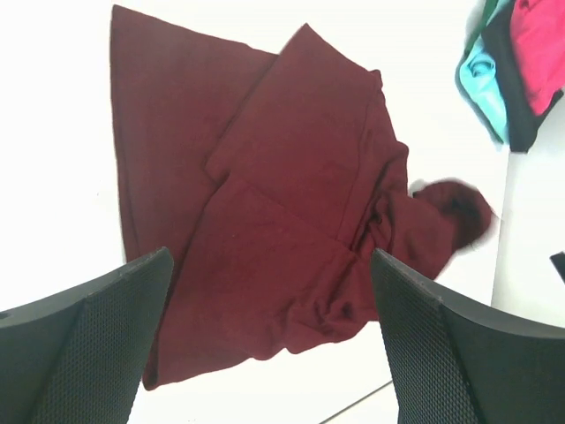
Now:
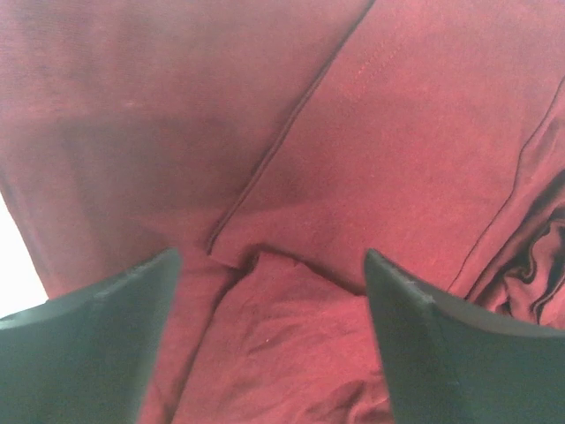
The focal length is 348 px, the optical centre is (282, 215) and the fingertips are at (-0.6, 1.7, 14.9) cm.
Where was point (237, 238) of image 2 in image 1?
[218, 163]
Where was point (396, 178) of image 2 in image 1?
[296, 146]
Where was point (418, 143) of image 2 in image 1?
[303, 128]
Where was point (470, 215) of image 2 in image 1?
[339, 178]
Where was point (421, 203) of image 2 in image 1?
[310, 162]
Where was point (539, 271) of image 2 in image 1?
[385, 221]
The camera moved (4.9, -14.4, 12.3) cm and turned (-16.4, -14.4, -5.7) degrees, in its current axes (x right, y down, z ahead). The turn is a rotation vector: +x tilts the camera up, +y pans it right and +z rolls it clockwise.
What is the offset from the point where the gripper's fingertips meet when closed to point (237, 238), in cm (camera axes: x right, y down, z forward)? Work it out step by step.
Same point in image 1: (218, 163)
Lens distortion: small
Without the rotation = (218, 163) rotated by (16.4, 14.4, 5.7) degrees = (316, 52)
Shift in y = 52 - 238 = -186 px
Pixels from centre = 52 - 215 = -163 px
Depth = (focal length · move down - pixels from centre · move ahead) / shift = (348 · (-14.4) - (-163) · 12.3) / (-186) = (-5011.2 - (-2004.9)) / (-186) = -3006.3 / (-186) = 16.2 cm
Right of the camera = (x - centre x) · depth / focal length = (237 - 282) · 16.2 / 348 = -2.1 cm
Down from the camera = (y - centre y) · depth / focal length = (238 - 215) · 16.2 / 348 = 1.1 cm
Offset = (right, down, depth) - fingertips = (-2.1, 1.1, 16.2) - (-0.6, 1.7, 14.9) = (-1.5, -0.6, 1.3) cm
Would closing now pinch that exact spot? maybe
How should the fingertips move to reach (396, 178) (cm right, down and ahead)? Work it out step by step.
Same point in image 1: (296, 146)
Lens distortion: small
Without the rotation = (296, 146) rotated by (16.4, 14.4, 5.7) degrees = (407, 33)
Shift in y = 33 - 178 = -145 px
Pixels from centre = 33 - 215 = -182 px
Depth = (focal length · move down - pixels from centre · move ahead) / shift = (348 · (-14.4) - (-182) · 12.3) / (-145) = (-5011.2 - (-2238.6)) / (-145) = -2772.6 / (-145) = 19.1 cm
Right of the camera = (x - centre x) · depth / focal length = (396 - 282) · 19.1 / 348 = 6.3 cm
Down from the camera = (y - centre y) · depth / focal length = (178 - 215) · 19.1 / 348 = -2.0 cm
Offset = (right, down, depth) - fingertips = (6.3, -2.0, 19.1) - (-0.6, 1.7, 14.9) = (6.9, -3.7, 4.2) cm
Would closing now pinch that exact spot? no
